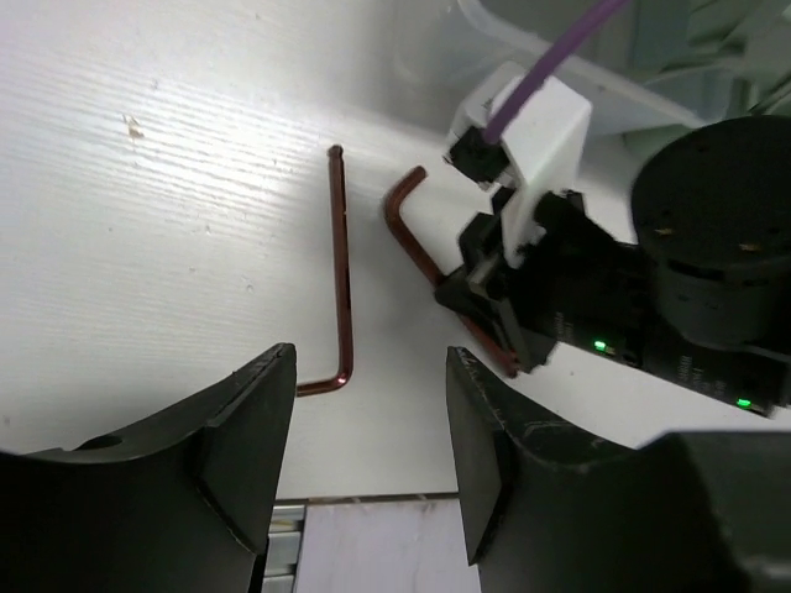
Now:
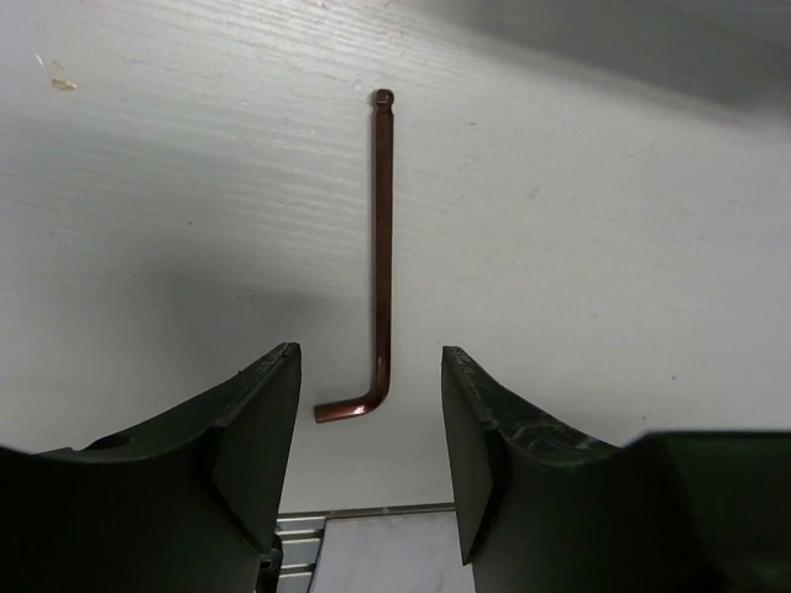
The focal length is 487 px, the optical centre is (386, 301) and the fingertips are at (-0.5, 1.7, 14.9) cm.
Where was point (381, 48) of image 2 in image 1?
[332, 123]
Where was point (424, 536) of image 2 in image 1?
[395, 526]
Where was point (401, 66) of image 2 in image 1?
[345, 134]
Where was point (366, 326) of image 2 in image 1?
[333, 316]
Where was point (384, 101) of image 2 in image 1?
[337, 153]
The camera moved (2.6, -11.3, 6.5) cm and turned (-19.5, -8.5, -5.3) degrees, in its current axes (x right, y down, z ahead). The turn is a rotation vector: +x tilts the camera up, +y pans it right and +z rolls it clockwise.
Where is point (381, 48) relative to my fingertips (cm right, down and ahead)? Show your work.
In image 1: (332, 123)
Lens distortion: small
With the camera's turn undone = (332, 123) rotated by (19.5, 8.5, 5.3) degrees = (430, -102)
Disparity in y = -102 - 48 = -150 px
Pixels from centre = -102 - 301 = -403 px
Depth = (focal length · move down - pixels from centre · move ahead) / disparity = (487 · (-11.3) - (-403) · 6.5) / (-150) = (-5503.1 - (-2619.5)) / (-150) = -2883.6 / (-150) = 19.2 cm
Right of the camera = (x - centre x) · depth / focal length = (381 - 386) · 19.2 / 487 = -0.2 cm
Down from the camera = (y - centre y) · depth / focal length = (48 - 301) · 19.2 / 487 = -10.0 cm
From the fingertips = (right, down, depth) - fingertips = (-0.2, -10.0, 19.2) - (-0.5, 1.7, 14.9) = (0.3, -11.7, 4.3) cm
Between the fingers? no
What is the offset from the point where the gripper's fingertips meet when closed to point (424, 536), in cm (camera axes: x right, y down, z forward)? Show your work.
In image 1: (395, 526)
Lens distortion: small
With the camera's turn undone = (395, 526) rotated by (19.5, 8.5, 5.3) degrees = (453, 351)
Disparity in y = 351 - 536 = -185 px
Pixels from centre = 351 - 301 = 50 px
Depth = (focal length · move down - pixels from centre · move ahead) / disparity = (487 · (-11.3) - 50 · 6.5) / (-185) = (-5503.1 - 325) / (-185) = -5828.1 / (-185) = 31.5 cm
Right of the camera ≈ 2.5 cm
Down from the camera ≈ 15.4 cm
From the fingertips = (right, down, depth) - fingertips = (2.5, 15.4, 31.5) - (-0.5, 1.7, 14.9) = (3.0, 13.7, 16.6) cm
Between the fingers? no
